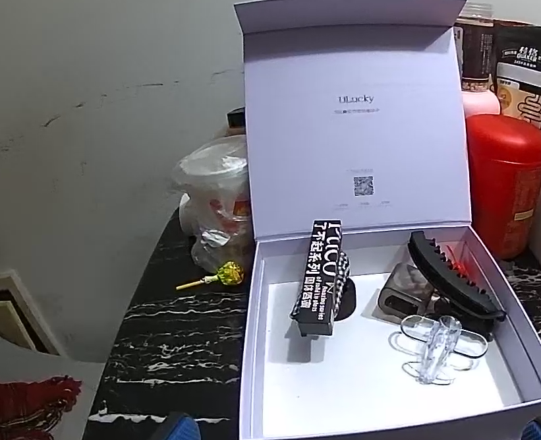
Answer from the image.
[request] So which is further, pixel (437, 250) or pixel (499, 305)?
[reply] pixel (437, 250)
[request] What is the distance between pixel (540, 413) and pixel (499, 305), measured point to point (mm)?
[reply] 123 mm
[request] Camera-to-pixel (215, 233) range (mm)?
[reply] 439 mm
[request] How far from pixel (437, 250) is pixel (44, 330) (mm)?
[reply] 891 mm
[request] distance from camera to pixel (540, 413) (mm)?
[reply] 205 mm
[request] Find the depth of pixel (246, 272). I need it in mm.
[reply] 458 mm
